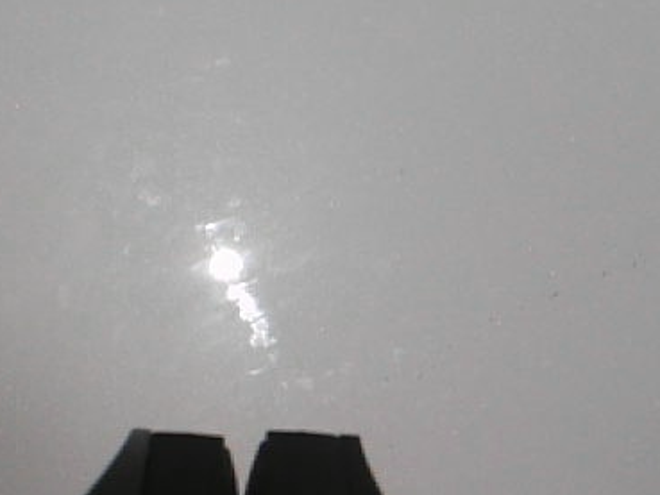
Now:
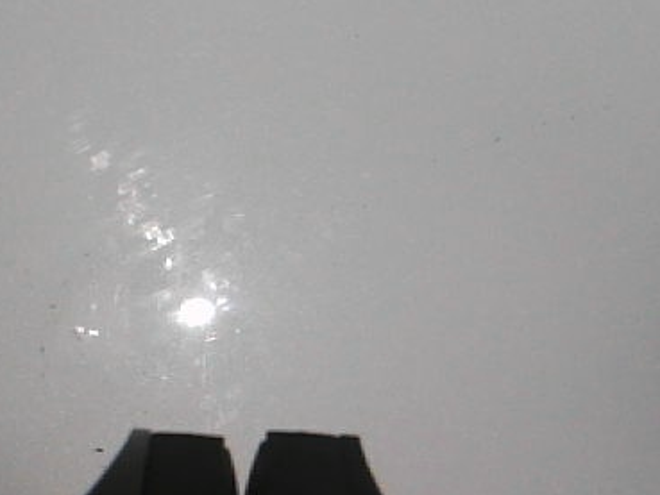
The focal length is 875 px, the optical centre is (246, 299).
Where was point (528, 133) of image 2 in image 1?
[585, 284]
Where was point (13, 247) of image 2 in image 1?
[62, 440]
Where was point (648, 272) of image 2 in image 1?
out of view
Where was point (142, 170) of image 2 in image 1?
[186, 343]
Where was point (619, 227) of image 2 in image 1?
out of view
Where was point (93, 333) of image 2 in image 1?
out of view
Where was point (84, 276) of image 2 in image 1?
hidden
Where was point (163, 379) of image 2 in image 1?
out of view
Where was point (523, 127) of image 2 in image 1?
[579, 278]
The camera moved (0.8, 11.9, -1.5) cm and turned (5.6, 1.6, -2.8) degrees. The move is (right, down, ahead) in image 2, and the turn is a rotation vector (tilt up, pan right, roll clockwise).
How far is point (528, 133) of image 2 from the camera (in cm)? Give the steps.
Match in image 1: (585, 284)
Lens distortion: small
Corrected for the turn = (585, 284) rotated by (-5.6, -1.6, 2.8) degrees = (557, 385)
Shift in y = 385 - 133 = 252 px
Pixels from centre = 385 - 299 = 86 px
Depth = (focal length * move down - pixels from centre * move ahead) / shift = (875 * 11.9 - 86 * (-1.5)) / 252 = (10412.5 - (-129)) / 252 = 10541.5 / 252 = 41.8 cm
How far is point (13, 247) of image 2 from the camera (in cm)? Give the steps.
Match in image 1: (62, 440)
Lens distortion: small
Corrected for the turn = (62, 440) rotated by (-5.6, -1.6, 2.8) degrees = (23, 521)
Shift in y = 521 - 247 = 274 px
Pixels from centre = 521 - 299 = 222 px
Depth = (focal length * move down - pixels from centre * move ahead) / shift = (875 * 11.9 - 222 * (-1.5)) / 274 = (10412.5 - (-333)) / 274 = 10745.5 / 274 = 39.2 cm
